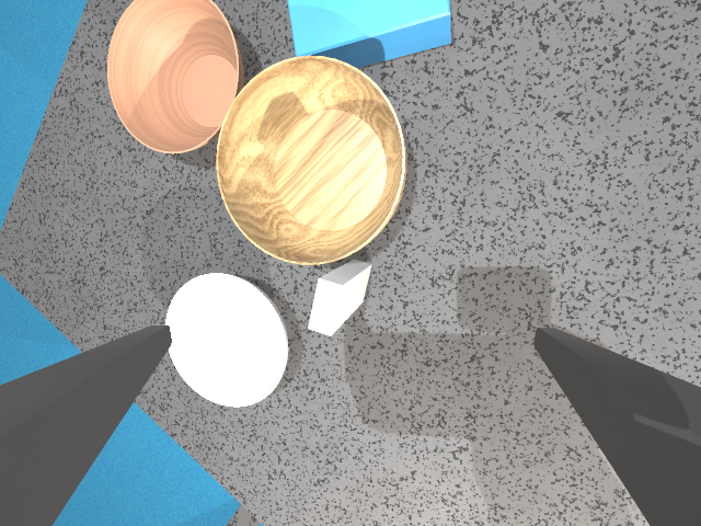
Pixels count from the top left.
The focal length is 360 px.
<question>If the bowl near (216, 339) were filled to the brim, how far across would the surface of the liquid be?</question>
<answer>About 12.6 centimetres</answer>
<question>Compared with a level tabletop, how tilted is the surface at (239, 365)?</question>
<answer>About 39 degrees</answer>
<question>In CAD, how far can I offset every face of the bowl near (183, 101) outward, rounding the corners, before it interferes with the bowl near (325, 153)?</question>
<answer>About 0.4 centimetres</answer>
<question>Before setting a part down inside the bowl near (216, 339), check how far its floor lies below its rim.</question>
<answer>About 3.8 centimetres</answer>
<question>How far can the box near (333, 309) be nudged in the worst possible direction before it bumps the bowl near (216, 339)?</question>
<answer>About 4.7 centimetres</answer>
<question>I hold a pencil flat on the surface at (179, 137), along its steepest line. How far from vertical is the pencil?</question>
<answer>About 31 degrees</answer>
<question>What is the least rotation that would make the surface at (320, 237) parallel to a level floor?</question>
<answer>About 50 degrees</answer>
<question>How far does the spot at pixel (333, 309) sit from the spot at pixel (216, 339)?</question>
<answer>About 19.1 centimetres</answer>
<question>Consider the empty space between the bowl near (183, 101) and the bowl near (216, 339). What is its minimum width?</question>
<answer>About 10.5 centimetres</answer>
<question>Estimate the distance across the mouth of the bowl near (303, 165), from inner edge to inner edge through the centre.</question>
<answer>About 14.6 centimetres</answer>
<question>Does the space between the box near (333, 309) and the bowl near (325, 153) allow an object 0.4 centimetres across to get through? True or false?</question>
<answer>True</answer>
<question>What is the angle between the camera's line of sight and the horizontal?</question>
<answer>About 72 degrees</answer>
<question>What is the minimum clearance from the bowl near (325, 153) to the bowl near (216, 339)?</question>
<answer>About 4.1 centimetres</answer>
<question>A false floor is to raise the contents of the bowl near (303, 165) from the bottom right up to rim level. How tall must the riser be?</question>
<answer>About 5.6 centimetres</answer>
